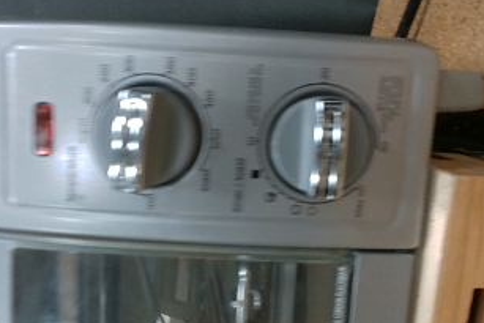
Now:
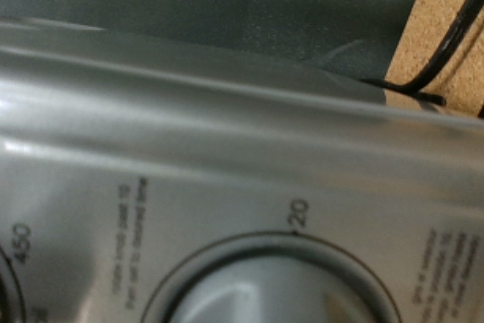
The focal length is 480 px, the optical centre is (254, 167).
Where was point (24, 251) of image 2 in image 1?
[211, 102]
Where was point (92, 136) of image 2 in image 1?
[238, 48]
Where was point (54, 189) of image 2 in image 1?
[223, 73]
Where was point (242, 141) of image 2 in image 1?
[299, 44]
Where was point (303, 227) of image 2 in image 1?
[329, 80]
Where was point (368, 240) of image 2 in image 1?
[355, 83]
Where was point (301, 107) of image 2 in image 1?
[320, 32]
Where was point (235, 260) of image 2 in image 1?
[300, 99]
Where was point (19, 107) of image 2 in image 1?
[208, 40]
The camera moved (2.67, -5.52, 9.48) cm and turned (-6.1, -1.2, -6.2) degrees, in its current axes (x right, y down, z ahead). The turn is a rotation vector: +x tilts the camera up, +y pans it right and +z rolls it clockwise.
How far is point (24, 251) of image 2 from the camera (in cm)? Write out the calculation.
Same point in image 1: (211, 102)
Lens distortion: small
Corrected for the turn = (211, 102) rotated by (6.1, 1.2, 6.2) degrees = (231, 45)
Shift in x = 231 - 24 = 207 px
Pixels from centre = 231 - 254 = -23 px
Depth = (focal length * move right - pixels from centre * move ahead) / shift = (480 * 2.67 - (-23) * 9.48) / 207 = (1281.6 - (-218.04)) / 207 = 1499.64 / 207 = 7.2 cm
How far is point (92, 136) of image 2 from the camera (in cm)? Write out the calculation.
Same point in image 1: (238, 48)
Lens distortion: small
Corrected for the turn = (238, 48) rotated by (6.1, 1.2, 6.2) degrees = (264, -8)
Shift in x = 264 - 92 = 172 px
Pixels from centre = 264 - 254 = 10 px
Depth = (focal length * move right - pixels from centre * move ahead) / shift = (480 * 2.67 - 10 * 9.48) / 172 = (1281.6 - 94.8) / 172 = 1186.8 / 172 = 6.9 cm
